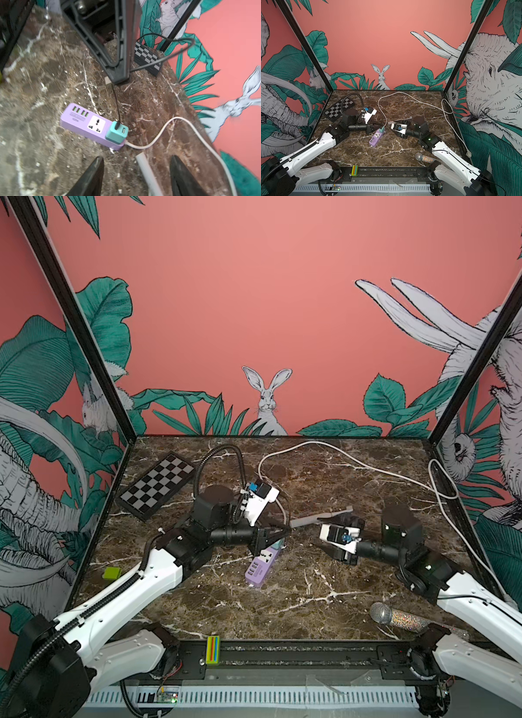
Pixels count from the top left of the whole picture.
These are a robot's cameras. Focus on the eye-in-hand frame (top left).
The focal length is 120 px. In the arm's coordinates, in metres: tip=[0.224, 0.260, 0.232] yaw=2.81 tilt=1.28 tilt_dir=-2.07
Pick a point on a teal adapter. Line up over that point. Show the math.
Teal adapter: pixel (117, 132)
Going straight down, the gripper lands at: (81, 194)
Error right in the picture ≈ 0.029 m
Error up in the picture ≈ 0.091 m
Picture right, in the arm's axes = (cos(yaw), sin(yaw)) = (cos(2.81), sin(2.81)) = (-0.946, 0.326)
Picture up, in the arm's axes = (-sin(yaw), cos(yaw)) = (-0.326, -0.946)
Move = error right * picture right + error up * picture up = 0.029 * (-0.946, 0.326) + 0.091 * (-0.326, -0.946) = (-0.057, -0.077) m
Goal = tip + move = (0.224, 0.260) + (-0.057, -0.077) = (0.167, 0.183) m
Distance to move = sqrt((-0.057)^2 + (-0.077)^2) = 0.096 m
Lined up before moving (within 0.02 m)? 0.096 >= 0.02, so no
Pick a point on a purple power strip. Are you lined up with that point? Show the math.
Purple power strip: pixel (84, 121)
Going straight down, the gripper lands at: (81, 194)
Error right in the picture ≈ -0.038 m, after correcting for the viewing angle (in raw pixels, the point is right of the landing spot)
Error up in the picture ≈ 0.122 m
Picture right, in the arm's axes = (cos(yaw), sin(yaw)) = (cos(2.81), sin(2.81)) = (-0.946, 0.326)
Picture up, in the arm's axes = (-sin(yaw), cos(yaw)) = (-0.326, -0.946)
Move = error right * picture right + error up * picture up = -0.038 * (-0.946, 0.326) + 0.122 * (-0.326, -0.946) = (-0.004, -0.128) m
Goal = tip + move = (0.224, 0.260) + (-0.004, -0.128) = (0.220, 0.132) m
Distance to move = sqrt((-0.004)^2 + (-0.128)^2) = 0.128 m
Lined up (within 0.02 m)? 0.128 >= 0.02, so no
